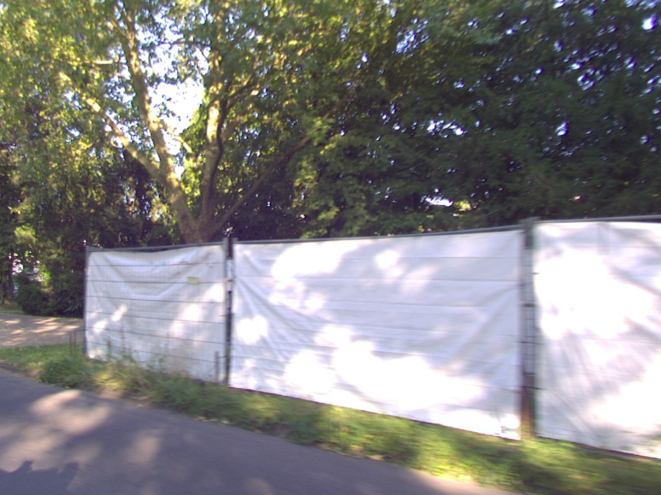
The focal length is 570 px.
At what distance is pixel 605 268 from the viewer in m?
4.80

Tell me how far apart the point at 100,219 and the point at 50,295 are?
3775 mm

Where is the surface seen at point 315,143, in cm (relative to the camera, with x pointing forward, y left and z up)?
(1602, 45, 280)

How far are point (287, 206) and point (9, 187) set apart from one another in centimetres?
1899

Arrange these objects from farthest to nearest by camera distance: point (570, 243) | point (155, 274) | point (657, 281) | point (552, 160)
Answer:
point (552, 160), point (155, 274), point (570, 243), point (657, 281)

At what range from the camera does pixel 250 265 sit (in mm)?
6870

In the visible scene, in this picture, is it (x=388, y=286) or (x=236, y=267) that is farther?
(x=236, y=267)

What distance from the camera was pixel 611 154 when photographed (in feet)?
41.2

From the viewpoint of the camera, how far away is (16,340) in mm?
10508

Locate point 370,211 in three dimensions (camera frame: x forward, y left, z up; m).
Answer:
(19.33, -1.26, 1.17)

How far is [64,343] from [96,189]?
1705 centimetres

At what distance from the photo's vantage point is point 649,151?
1305 cm

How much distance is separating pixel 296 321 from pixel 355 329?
2.49 ft

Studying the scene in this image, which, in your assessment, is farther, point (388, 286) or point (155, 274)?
point (155, 274)

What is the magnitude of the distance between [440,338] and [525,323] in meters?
0.75

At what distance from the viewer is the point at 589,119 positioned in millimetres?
14482

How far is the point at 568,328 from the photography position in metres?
4.92

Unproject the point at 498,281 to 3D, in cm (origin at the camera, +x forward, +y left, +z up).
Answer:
(524, -144, -29)

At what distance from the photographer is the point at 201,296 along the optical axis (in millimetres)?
7339

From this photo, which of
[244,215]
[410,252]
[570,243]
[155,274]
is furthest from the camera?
[244,215]

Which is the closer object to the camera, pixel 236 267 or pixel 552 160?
pixel 236 267

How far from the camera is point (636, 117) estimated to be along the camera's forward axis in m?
14.2

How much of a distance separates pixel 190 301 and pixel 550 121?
10001mm
